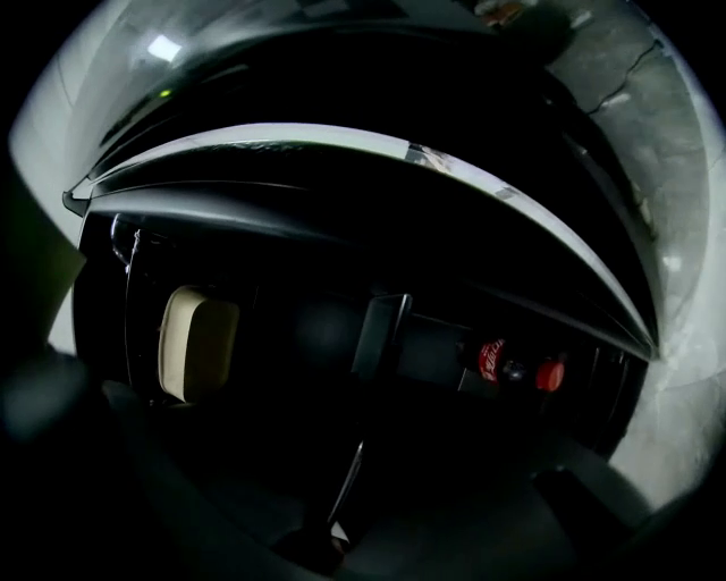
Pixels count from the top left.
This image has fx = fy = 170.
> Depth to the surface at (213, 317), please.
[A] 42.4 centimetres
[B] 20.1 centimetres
[B] 20.1 centimetres
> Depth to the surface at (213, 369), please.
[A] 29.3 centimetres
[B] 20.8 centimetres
[B] 20.8 centimetres
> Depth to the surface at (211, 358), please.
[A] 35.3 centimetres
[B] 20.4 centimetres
[B] 20.4 centimetres
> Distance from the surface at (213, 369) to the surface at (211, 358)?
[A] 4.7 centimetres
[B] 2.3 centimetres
[B] 2.3 centimetres
